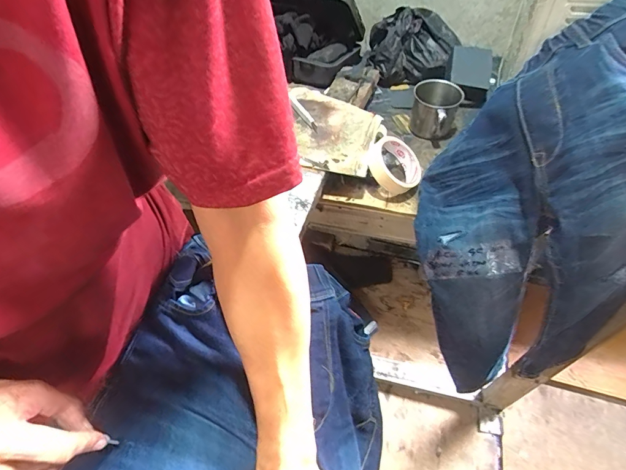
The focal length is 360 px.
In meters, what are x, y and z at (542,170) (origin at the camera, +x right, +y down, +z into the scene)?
(0.267, -0.075, 0.419)

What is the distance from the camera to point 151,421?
0.35 metres

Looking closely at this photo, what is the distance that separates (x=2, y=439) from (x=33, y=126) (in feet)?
0.76

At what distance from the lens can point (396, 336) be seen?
129.6 cm

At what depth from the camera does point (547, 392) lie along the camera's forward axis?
114.3 cm

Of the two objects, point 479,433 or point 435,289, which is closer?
point 435,289

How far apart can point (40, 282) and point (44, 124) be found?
5.64 inches

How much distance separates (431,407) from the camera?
3.762 feet

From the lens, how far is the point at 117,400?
0.37 meters

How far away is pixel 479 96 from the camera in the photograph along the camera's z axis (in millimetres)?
699

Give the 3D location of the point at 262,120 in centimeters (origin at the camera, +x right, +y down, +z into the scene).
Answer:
(-3.3, -7.4, 23.1)

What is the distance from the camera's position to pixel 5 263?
23.7 centimetres

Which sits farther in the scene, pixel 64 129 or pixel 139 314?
pixel 139 314

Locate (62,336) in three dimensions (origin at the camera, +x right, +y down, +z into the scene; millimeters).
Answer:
(-229, 93, 329)

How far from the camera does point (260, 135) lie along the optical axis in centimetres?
23.6

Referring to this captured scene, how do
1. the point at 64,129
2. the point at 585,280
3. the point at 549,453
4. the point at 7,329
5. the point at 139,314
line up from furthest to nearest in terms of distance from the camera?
the point at 549,453 → the point at 585,280 → the point at 139,314 → the point at 7,329 → the point at 64,129

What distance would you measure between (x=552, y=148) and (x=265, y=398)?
407 millimetres

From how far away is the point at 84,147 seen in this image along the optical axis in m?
0.20

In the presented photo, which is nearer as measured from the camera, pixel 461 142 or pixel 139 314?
pixel 139 314

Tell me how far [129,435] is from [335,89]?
644 millimetres

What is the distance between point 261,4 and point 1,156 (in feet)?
0.51

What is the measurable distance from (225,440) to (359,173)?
1.272 feet

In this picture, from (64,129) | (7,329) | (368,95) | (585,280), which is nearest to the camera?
(64,129)
